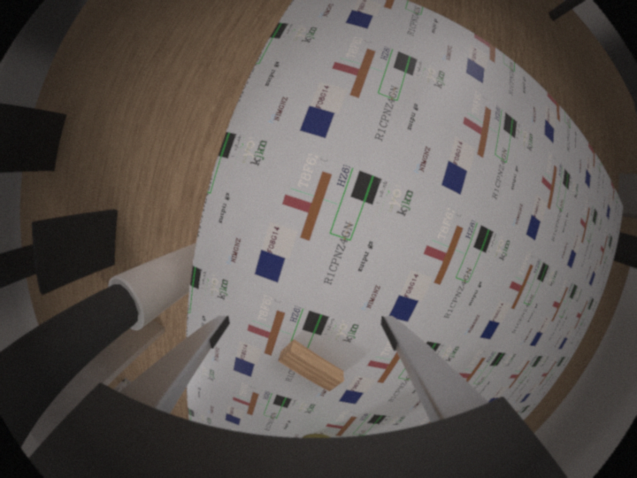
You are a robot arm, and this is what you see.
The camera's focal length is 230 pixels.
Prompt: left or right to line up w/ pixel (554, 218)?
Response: Should be right.

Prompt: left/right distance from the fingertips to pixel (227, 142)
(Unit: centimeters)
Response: It comes to 8.7cm to the left.

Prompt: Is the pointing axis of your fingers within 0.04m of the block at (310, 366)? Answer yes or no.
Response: no

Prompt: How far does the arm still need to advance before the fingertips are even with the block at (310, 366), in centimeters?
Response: 7.2cm along the approach axis.

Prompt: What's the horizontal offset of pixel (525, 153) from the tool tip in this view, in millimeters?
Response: Best guess: 289mm to the right.

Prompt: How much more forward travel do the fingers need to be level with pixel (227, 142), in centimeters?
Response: 9.5cm.

